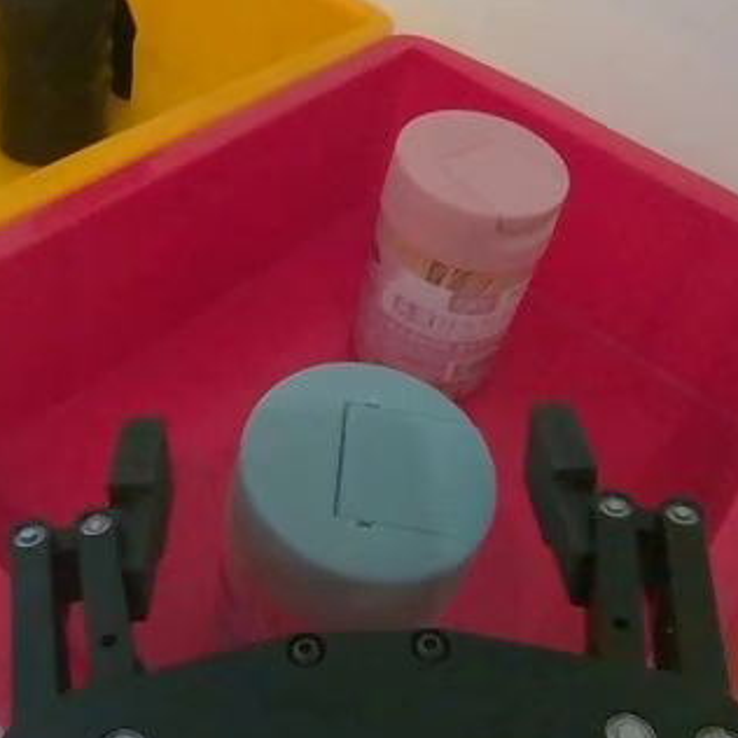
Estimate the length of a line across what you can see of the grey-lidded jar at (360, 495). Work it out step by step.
Physical size ≈ 4.8 cm
Endpoints: (232, 495), (496, 495)
Size in the image = 496 - 232 = 264 px
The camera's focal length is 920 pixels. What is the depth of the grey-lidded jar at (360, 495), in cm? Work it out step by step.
Depth = focal length × physical size / size in the image = 920 × 4.8 / 264 = 16.7 cm
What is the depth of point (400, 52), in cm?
31.8
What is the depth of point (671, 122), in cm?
37.7
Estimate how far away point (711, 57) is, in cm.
35.5
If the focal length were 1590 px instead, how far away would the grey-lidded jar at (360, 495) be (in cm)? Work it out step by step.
Depth = focal length × physical size / size in the image = 1590 × 4.8 / 264 = 28.9 cm
